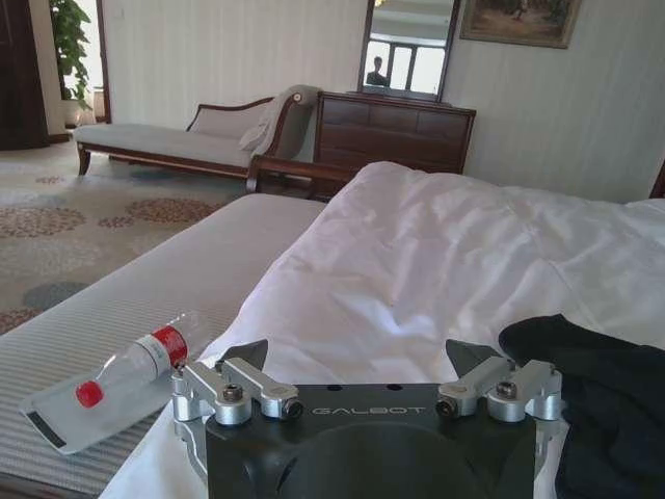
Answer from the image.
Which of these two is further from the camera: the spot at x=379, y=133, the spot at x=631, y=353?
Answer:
The spot at x=379, y=133.
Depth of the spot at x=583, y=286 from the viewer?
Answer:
70 cm.
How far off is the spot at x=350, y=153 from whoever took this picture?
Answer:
315 cm.
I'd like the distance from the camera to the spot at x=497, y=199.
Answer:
125 cm.
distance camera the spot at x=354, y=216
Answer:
88 cm.
